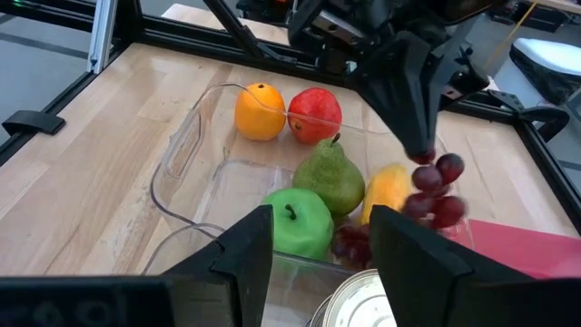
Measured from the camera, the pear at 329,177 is 30.0 centimetres away.
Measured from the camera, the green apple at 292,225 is 24.8 centimetres away.
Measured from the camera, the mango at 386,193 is 31.3 centimetres away.
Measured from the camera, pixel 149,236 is 29.6 centimetres away.
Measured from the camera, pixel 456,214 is 20.7 centimetres away.
